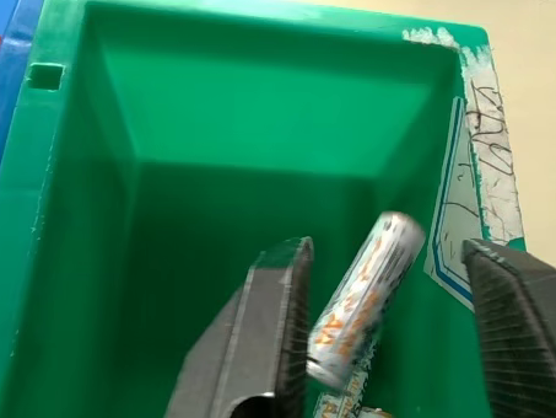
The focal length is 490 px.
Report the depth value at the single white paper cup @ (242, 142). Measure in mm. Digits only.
Can't see any single white paper cup.
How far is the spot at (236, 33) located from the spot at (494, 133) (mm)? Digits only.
79
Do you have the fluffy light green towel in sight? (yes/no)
No.
